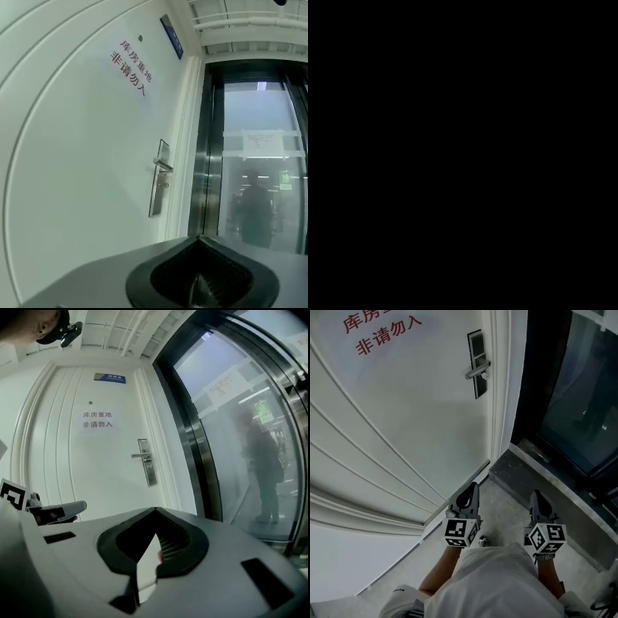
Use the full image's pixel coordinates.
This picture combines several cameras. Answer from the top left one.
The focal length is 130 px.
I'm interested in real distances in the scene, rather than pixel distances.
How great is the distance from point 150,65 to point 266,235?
43.97 inches

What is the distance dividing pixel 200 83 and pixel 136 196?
3.166 ft

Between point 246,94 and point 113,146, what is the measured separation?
1208 millimetres

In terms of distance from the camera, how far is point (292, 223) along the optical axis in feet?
1.269

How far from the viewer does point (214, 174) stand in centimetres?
82.4

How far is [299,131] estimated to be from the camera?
547mm

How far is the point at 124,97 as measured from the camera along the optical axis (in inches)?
15.79

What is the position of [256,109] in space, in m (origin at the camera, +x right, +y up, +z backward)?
(0.818, 0.420, -0.817)

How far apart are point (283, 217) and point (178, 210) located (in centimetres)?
69.2

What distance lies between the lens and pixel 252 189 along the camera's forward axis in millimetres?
634

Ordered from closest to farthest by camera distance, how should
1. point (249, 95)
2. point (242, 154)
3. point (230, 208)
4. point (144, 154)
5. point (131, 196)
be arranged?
point (131, 196), point (144, 154), point (230, 208), point (242, 154), point (249, 95)

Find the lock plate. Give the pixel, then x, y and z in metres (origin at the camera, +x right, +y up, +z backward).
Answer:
[158, 178], at (0.016, -0.099, -0.515)

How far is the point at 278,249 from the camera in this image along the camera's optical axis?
37.7 cm

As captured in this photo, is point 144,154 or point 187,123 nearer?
point 144,154

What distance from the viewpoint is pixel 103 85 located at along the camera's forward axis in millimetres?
339

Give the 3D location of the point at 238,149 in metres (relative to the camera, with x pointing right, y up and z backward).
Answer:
(0.610, 0.054, -0.792)

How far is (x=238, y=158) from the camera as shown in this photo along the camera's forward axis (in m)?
0.769

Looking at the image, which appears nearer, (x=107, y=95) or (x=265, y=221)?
(x=107, y=95)
